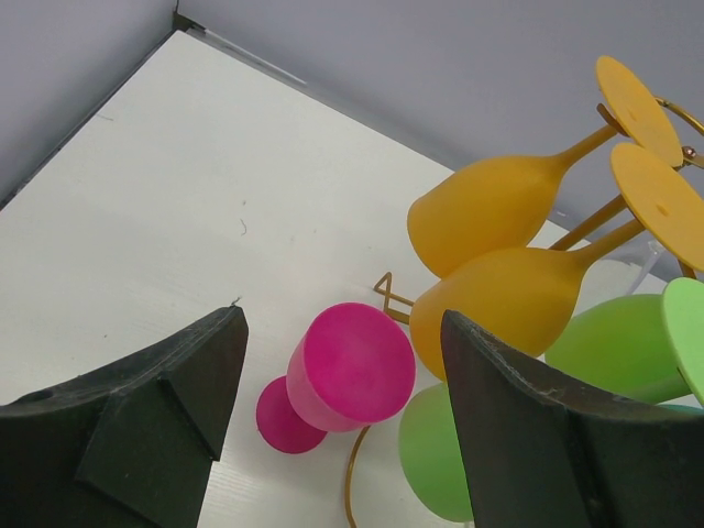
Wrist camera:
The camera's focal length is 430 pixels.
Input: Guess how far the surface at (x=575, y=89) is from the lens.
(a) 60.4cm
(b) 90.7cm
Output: a
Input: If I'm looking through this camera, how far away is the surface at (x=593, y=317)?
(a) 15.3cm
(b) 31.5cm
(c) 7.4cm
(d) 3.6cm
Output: b
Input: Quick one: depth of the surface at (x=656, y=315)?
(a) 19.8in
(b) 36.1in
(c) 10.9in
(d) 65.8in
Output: c
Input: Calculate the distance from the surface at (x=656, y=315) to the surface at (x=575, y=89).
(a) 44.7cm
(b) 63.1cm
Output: a
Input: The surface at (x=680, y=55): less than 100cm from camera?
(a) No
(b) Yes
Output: b
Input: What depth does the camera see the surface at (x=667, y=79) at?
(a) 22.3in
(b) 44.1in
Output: a
